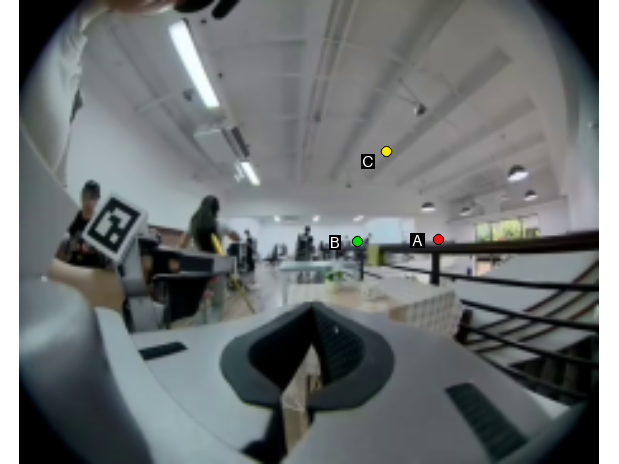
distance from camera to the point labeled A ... 4.67m
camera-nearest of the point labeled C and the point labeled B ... the point labeled C
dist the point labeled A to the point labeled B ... 3.47m
